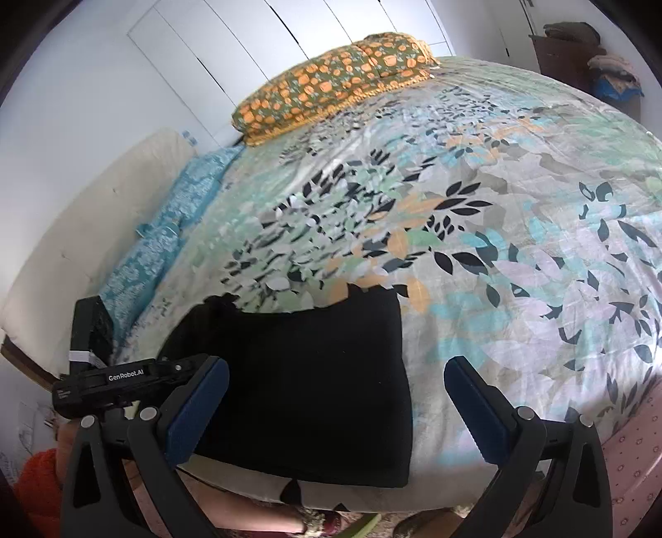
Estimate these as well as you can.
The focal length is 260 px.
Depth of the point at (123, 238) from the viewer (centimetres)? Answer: 86.7
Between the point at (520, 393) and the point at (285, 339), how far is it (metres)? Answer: 0.243
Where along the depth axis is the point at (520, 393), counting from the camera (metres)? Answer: 0.139
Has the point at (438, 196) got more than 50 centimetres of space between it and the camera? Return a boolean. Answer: False
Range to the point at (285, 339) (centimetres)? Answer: 28.3
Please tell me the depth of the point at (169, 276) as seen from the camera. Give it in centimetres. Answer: 69.3
